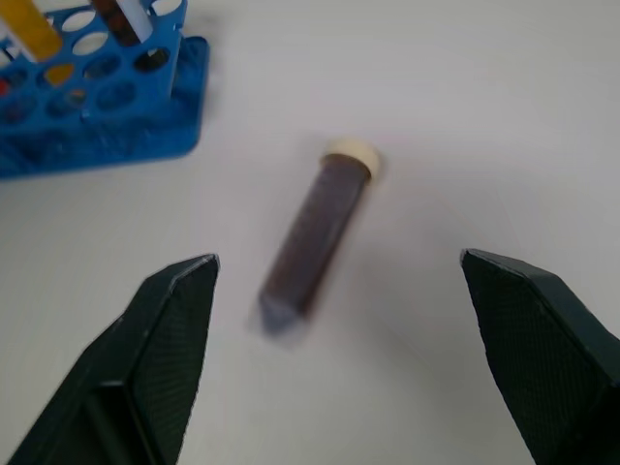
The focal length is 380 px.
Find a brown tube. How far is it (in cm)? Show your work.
Position in the image: (316, 232)
Edges: (267, 334), (362, 142)
Apparent size = sqrt((362 - 267)^2 + (334 - 142)^2) = 214 px
Physical size: about 11.8 cm
Depth = focal length * physical size / apparent size = 380 * 11.8 / 214 = 21.0 cm
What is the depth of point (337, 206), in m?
0.202
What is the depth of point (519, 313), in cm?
7.5
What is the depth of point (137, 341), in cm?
6.1
